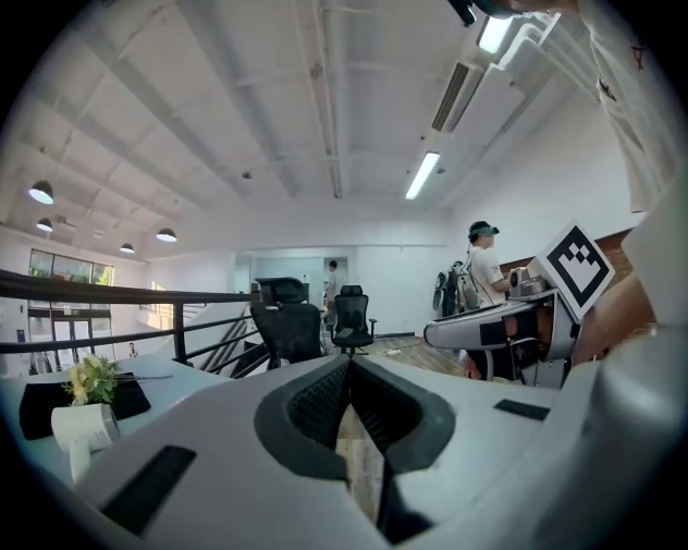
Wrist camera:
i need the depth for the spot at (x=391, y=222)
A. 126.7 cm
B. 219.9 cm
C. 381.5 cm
C. 381.5 cm
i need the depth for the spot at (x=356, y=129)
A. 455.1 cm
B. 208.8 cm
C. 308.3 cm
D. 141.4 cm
B. 208.8 cm
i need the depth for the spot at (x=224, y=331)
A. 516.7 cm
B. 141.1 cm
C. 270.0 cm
C. 270.0 cm
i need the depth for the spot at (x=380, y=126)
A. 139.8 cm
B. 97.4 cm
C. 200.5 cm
C. 200.5 cm
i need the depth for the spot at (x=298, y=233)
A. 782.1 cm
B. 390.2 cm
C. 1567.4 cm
B. 390.2 cm
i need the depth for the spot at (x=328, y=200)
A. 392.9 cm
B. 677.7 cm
A. 392.9 cm
